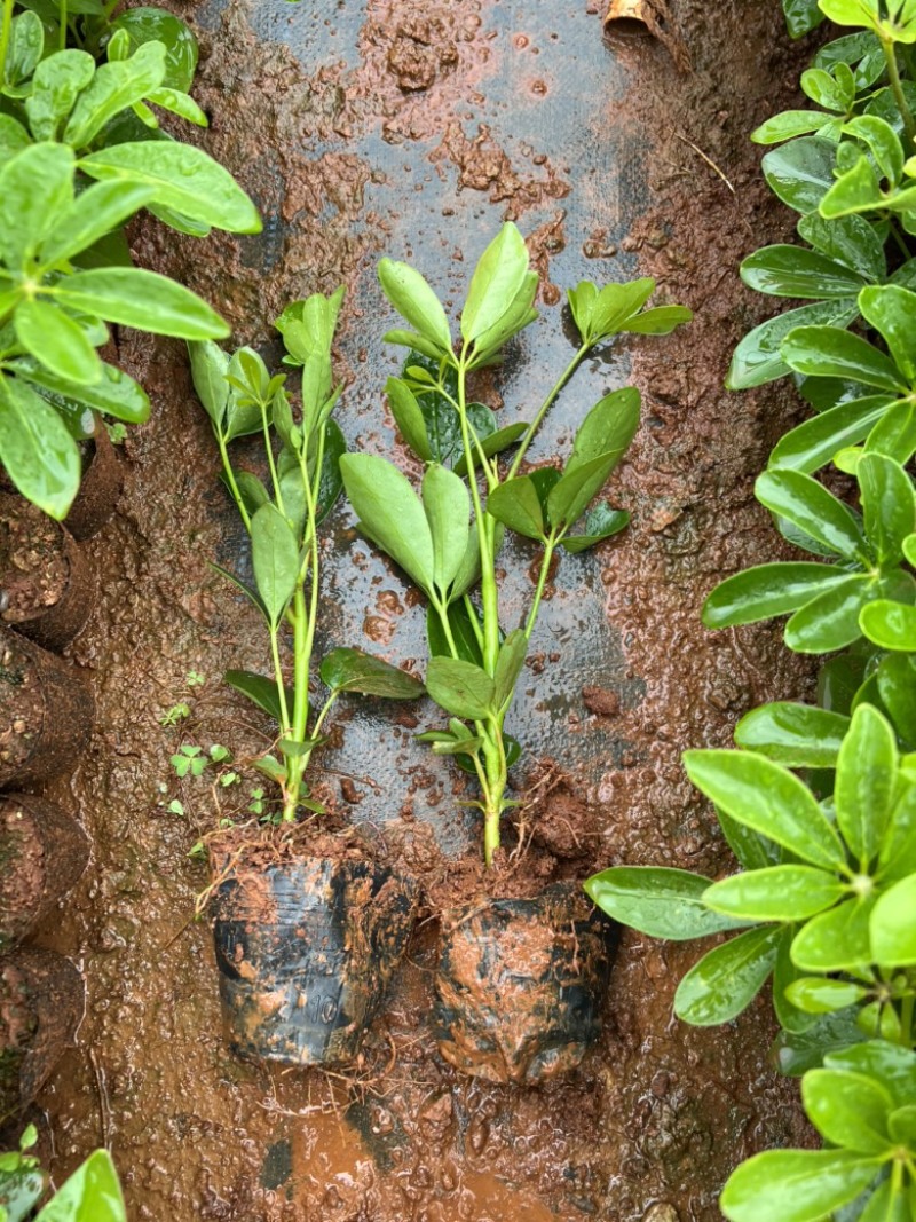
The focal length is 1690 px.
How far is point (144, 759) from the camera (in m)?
0.92
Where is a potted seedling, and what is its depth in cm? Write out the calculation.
Position in the image: (475, 645)
Opposite edges: (488, 249), (506, 1079)
Span in the image = √((506 − 488)² + (1079 − 249)²) = 830 px
Physical span ≈ 42.1 cm
Distance from the camera = focal length × physical span ÷ span in the image = 1690 × 42.1 ÷ 830 = 85.7 cm
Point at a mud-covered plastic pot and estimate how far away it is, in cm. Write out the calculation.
Position in the image: (309, 955)
Opposite edges: (251, 1056), (361, 860)
Span in the image = √((361 − 251)² + (1056 − 860)²) = 225 px
Physical span ≈ 11.1 cm
Distance from the camera = focal length × physical span ÷ span in the image = 1690 × 11.1 ÷ 225 = 83.4 cm
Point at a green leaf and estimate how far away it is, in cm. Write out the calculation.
Position in the image: (179, 181)
Opposite edges: (101, 149), (259, 217)
Span in the image = √((259 − 101)² + (217 − 149)²) = 172 px
Physical span ≈ 7.2 cm
Distance from the camera = focal length × physical span ÷ span in the image = 1690 × 7.2 ÷ 172 = 70.7 cm
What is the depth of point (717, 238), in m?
0.92
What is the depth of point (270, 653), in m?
0.92
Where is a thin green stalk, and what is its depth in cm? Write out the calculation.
Position in the image: (545, 411)
Opposite edges: (506, 477), (585, 344)
Span in the image = √((585 − 506)² + (477 − 344)²) = 155 px
Physical span ≈ 8.1 cm
Distance from the camera = focal length × physical span ÷ span in the image = 1690 × 8.1 ÷ 155 = 88.3 cm
